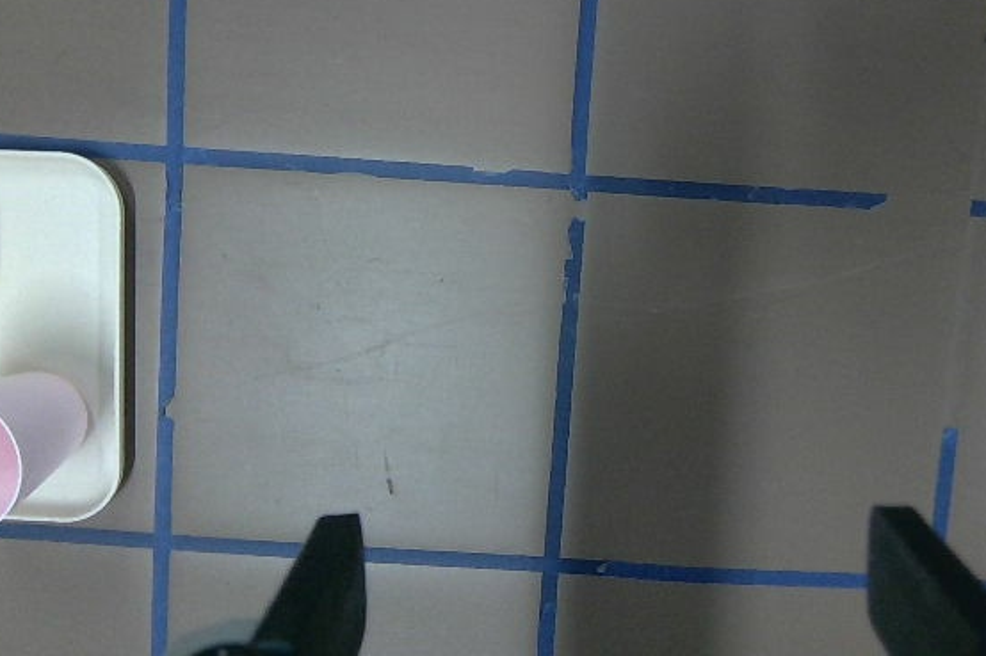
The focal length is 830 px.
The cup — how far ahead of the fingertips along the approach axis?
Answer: 10.8 inches
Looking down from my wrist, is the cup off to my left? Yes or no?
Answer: Yes
